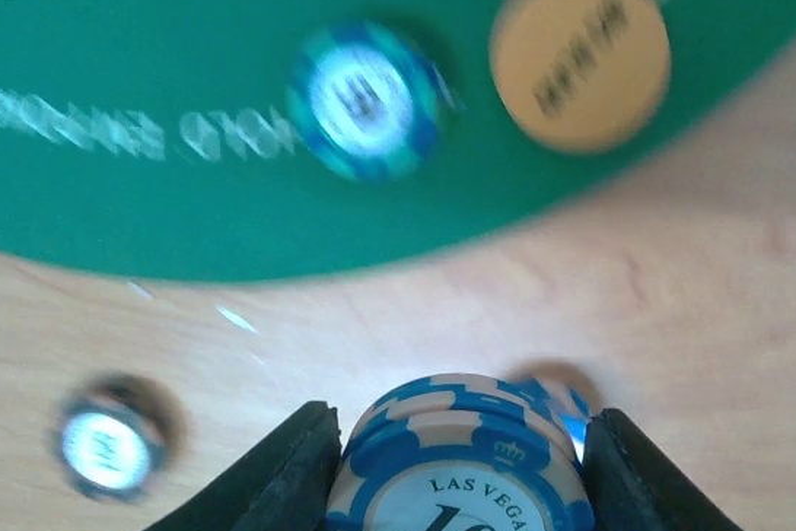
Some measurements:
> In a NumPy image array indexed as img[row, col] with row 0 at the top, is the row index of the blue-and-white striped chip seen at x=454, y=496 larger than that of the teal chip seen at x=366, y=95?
yes
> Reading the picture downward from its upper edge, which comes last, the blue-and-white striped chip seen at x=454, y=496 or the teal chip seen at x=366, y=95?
the blue-and-white striped chip
